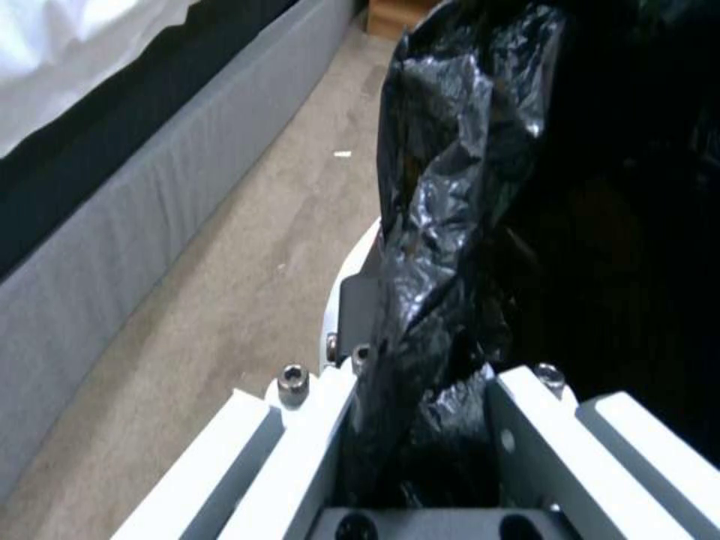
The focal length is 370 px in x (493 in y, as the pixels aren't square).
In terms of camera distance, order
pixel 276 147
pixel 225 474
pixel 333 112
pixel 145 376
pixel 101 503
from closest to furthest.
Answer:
pixel 225 474 < pixel 101 503 < pixel 145 376 < pixel 276 147 < pixel 333 112

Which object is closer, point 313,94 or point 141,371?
point 141,371

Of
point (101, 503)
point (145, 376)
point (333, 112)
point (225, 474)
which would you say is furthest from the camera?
point (333, 112)

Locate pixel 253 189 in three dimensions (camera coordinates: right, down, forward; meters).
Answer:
(-0.226, -0.130, 0.786)

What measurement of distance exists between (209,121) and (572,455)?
26.65 inches

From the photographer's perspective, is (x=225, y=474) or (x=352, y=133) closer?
(x=225, y=474)

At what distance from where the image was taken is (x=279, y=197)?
2.566 feet

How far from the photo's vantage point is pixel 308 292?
650 mm

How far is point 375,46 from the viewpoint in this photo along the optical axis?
4.257 ft

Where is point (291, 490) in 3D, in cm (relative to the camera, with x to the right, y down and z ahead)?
(-1.2, 2.9, 6.6)

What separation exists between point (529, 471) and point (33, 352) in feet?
1.708

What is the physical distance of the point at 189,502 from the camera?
0.064 m

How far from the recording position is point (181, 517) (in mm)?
62

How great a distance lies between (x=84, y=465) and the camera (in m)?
0.445

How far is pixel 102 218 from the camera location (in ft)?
1.518

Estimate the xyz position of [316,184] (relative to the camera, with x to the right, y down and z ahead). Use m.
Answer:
(-0.098, -0.145, 0.825)

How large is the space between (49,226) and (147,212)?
140mm

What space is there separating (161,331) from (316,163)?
1.473 feet

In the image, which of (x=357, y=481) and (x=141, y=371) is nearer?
(x=357, y=481)

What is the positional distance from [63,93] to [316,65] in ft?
2.571

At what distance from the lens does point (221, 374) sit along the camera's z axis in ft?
1.776

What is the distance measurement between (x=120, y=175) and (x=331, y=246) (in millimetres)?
358

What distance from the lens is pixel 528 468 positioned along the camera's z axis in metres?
0.079
